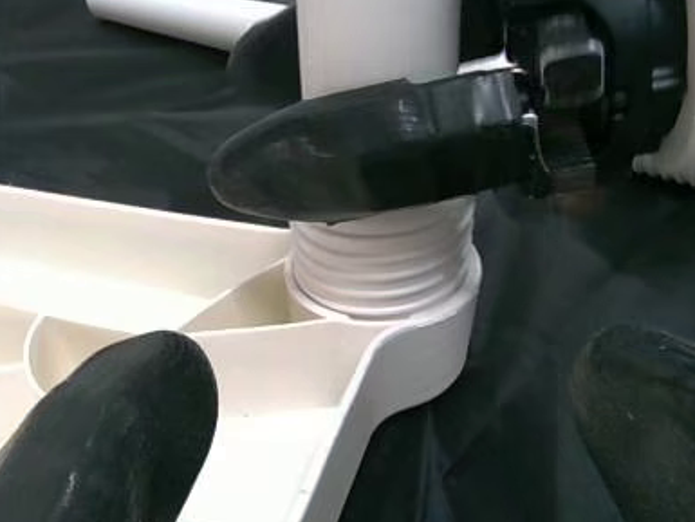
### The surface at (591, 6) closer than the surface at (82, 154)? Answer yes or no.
yes

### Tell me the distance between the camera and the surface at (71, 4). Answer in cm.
about 48 centimetres

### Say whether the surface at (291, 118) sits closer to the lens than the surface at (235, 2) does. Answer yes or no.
yes

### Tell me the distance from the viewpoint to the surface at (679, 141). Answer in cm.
about 15 centimetres

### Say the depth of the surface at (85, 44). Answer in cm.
about 42 centimetres

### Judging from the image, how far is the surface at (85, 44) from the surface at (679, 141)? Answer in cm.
about 36 centimetres

